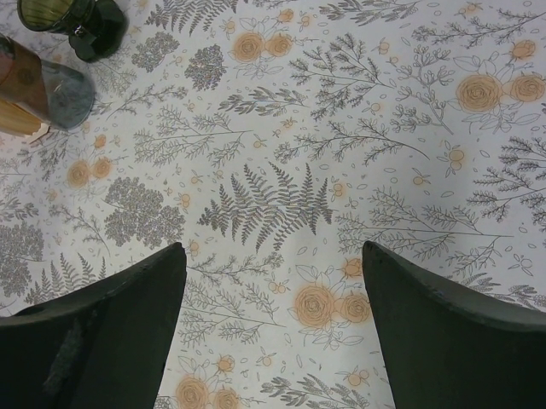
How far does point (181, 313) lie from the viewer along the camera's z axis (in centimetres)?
38.4

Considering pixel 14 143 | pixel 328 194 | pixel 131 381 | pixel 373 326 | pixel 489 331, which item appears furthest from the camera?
pixel 14 143

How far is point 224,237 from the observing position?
1.250 feet

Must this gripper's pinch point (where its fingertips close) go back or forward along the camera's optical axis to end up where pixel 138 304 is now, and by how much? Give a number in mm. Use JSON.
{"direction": "back", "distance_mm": 51}

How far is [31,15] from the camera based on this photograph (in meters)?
0.425

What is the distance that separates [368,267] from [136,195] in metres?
0.361

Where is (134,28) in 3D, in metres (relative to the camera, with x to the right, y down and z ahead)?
(-0.202, -0.255, 0.470)

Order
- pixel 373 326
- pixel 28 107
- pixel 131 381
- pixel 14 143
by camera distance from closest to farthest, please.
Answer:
pixel 131 381
pixel 373 326
pixel 28 107
pixel 14 143

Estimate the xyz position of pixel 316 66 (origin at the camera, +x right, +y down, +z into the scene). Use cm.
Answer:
(4.6, -16.2, 37.8)

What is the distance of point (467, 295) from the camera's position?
8.4 cm

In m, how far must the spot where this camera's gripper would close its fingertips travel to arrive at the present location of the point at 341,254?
0.204

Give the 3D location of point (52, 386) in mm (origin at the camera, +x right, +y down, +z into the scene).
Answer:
(-43, 34, 63)

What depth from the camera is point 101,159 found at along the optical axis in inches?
17.82

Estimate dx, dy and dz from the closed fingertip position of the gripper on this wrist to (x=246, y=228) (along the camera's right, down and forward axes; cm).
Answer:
(-3.2, 0.4, 22.6)

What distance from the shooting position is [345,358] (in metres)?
0.324

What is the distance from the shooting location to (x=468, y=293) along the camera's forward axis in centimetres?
8.6

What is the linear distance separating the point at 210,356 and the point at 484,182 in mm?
331

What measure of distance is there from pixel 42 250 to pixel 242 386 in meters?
0.337

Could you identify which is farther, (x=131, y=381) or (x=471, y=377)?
(x=131, y=381)

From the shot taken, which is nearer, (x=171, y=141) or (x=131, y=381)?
(x=131, y=381)

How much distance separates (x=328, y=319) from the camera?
334 mm

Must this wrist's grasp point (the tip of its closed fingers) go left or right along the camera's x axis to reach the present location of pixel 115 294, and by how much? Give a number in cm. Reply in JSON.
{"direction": "left", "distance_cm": 4.0}

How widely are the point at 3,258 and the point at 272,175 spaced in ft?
1.383

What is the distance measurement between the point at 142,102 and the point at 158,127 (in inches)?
1.89

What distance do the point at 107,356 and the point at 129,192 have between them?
385mm

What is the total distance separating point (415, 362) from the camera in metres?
0.093

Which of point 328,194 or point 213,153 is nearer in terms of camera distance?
point 328,194
